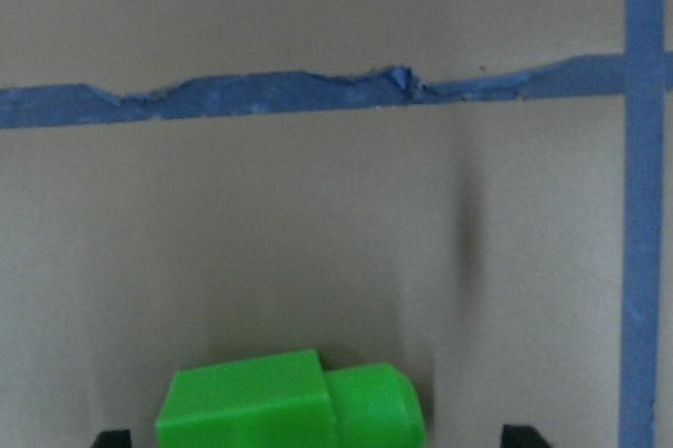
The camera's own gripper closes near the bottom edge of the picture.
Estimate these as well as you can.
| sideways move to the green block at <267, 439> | 1.2 cm to the left |
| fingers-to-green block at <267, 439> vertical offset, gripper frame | 1.5 cm up |
